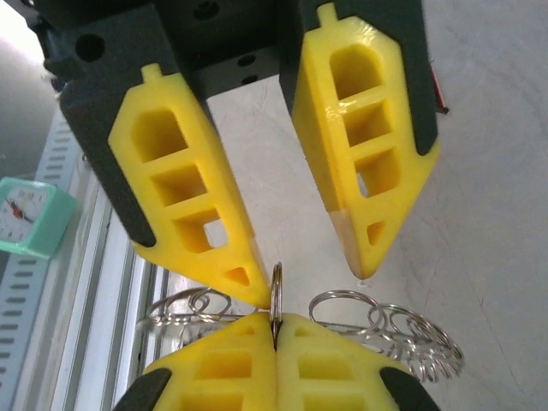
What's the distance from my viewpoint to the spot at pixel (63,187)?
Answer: 33 cm
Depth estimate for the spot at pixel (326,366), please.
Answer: 7 cm
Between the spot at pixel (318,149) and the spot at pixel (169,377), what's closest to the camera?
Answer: the spot at pixel (169,377)
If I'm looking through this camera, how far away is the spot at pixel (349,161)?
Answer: 8 cm
